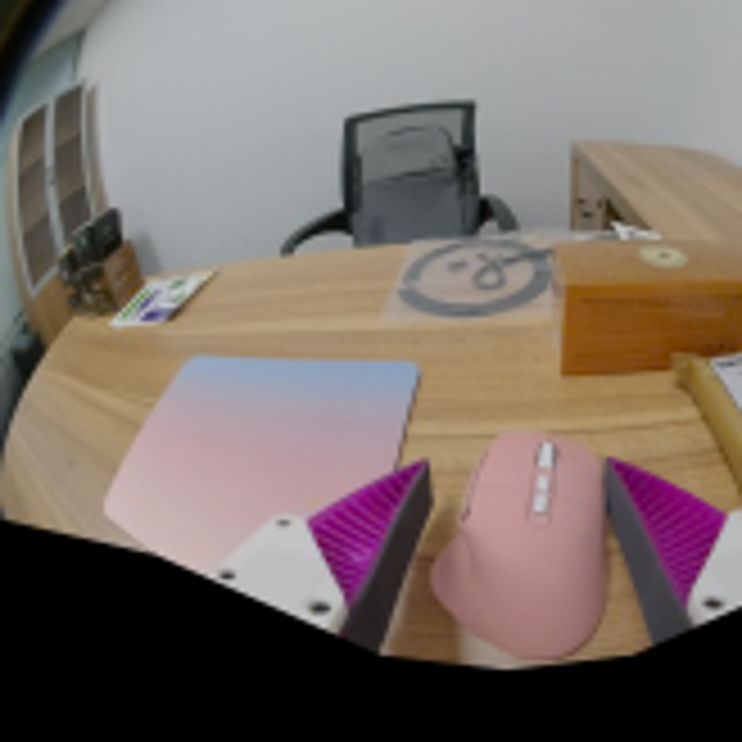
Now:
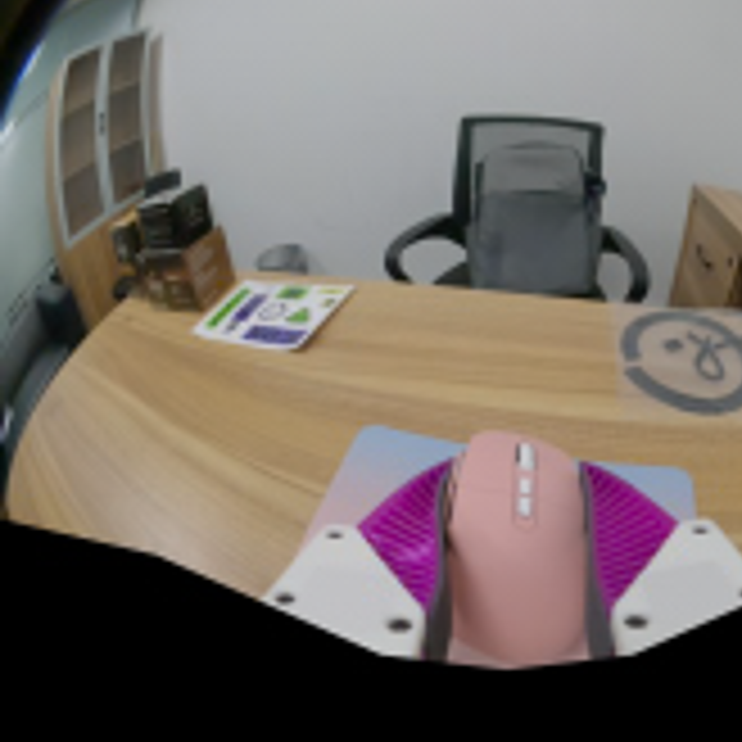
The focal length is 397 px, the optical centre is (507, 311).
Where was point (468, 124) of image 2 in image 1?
[350, 123]
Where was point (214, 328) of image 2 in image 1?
[124, 318]
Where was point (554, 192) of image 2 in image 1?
[426, 170]
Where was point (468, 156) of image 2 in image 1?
[351, 152]
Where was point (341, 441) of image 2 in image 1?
[176, 370]
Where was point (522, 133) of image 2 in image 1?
[399, 122]
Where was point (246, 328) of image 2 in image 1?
[144, 313]
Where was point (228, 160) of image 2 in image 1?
[160, 195]
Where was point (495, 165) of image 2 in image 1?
[372, 155]
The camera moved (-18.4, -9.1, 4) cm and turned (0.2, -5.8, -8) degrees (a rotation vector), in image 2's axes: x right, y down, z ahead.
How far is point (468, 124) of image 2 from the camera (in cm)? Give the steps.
Same point in image 1: (350, 123)
Lens distortion: too large to triangulate
Estimated depth ~ 111.9 cm
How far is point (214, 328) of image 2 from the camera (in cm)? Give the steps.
Same point in image 1: (124, 318)
Lens distortion: too large to triangulate
Estimated depth ~ 41.6 cm
